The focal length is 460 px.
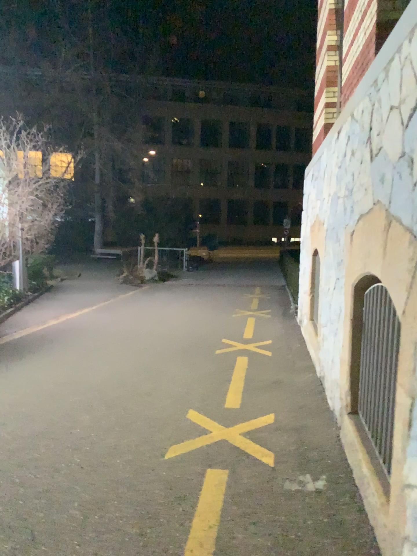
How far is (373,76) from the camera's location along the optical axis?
98.3 inches

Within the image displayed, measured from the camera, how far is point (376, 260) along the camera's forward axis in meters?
2.51

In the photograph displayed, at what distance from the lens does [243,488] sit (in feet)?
9.64

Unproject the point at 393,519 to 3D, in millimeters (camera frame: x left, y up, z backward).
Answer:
(-778, -1037, -1928)

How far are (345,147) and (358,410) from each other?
2002 mm

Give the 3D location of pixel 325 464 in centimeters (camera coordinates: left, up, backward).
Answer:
(-84, -137, -326)

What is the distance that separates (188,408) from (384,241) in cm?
263

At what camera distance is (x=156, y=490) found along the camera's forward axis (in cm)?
293

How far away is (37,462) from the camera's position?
3303 millimetres

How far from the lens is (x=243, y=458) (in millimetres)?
3342

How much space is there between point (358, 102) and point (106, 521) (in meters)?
3.16

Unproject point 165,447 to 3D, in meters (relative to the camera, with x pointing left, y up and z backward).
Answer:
(0.33, -1.35, -3.54)

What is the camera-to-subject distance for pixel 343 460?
11.0ft

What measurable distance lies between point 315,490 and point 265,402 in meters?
1.56

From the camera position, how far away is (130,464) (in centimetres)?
326

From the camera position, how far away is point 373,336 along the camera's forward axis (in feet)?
8.97
